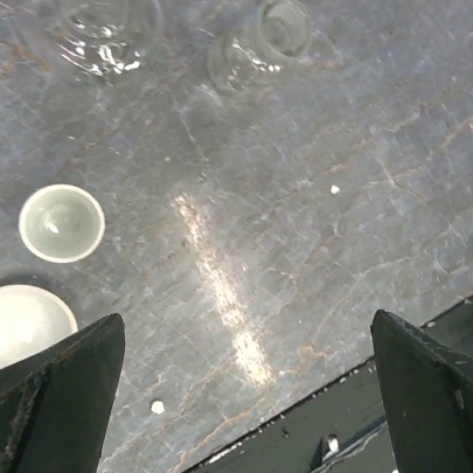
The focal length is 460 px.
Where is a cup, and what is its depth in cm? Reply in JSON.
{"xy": [61, 222], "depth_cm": 29.1}
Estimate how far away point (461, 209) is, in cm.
42.4
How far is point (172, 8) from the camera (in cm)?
30.5
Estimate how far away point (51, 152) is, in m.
0.288
